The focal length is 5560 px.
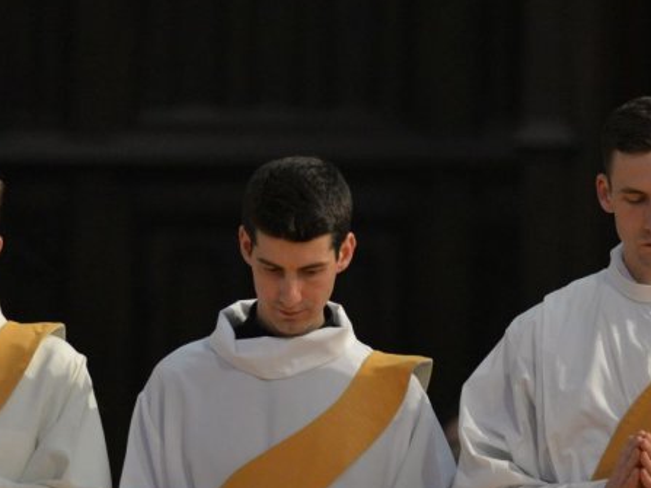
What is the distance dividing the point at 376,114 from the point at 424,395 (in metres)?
9.32

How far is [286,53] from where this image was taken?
20.5 m

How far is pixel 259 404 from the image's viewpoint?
36.6 ft

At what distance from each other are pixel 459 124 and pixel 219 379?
358 inches

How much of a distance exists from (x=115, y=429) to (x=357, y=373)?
896 centimetres

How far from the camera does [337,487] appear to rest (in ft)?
35.8

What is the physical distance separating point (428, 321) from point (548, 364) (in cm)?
916

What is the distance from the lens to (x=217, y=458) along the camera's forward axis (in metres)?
11.1

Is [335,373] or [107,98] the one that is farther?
[107,98]

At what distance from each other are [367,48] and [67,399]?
9.40 meters

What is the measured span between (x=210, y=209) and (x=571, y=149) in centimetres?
188

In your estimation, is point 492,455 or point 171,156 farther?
point 171,156

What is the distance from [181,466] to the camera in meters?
11.2

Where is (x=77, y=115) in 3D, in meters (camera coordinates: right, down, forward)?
(-0.91, -0.47, 20.45)

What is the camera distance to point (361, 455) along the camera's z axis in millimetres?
10941

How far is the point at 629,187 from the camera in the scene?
1075 centimetres

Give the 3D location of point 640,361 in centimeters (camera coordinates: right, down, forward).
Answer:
(62, 23, 1089)

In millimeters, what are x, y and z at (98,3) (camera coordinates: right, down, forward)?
(-835, -883, 20467)

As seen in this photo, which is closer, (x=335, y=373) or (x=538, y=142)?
(x=335, y=373)

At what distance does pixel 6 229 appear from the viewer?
20349mm

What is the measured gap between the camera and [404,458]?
36.2 ft
